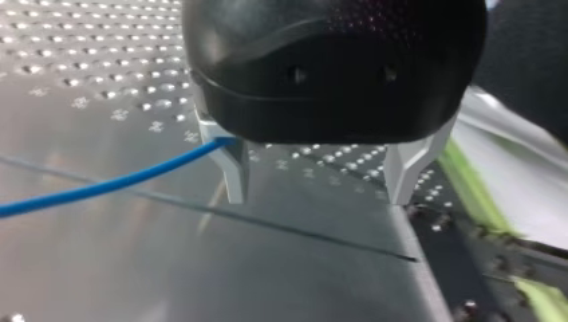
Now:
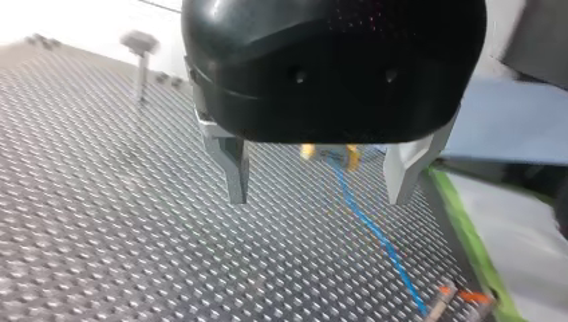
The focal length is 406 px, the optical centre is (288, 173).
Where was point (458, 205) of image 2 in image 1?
hidden
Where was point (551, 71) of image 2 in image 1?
out of view
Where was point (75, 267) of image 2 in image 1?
out of view
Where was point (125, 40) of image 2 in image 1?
out of view
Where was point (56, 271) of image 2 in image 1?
out of view
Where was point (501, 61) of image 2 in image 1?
out of view
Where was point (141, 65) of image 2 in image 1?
out of view
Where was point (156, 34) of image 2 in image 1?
out of view
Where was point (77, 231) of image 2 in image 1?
out of view
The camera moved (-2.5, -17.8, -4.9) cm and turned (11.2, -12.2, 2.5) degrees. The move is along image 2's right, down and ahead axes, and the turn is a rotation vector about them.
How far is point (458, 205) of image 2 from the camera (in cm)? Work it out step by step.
Match in image 1: hidden, so can't triangulate
Depth ≈ 73.1 cm
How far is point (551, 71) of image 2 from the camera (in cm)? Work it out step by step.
Match in image 1: out of view, so can't triangulate
Depth ≈ 120.3 cm
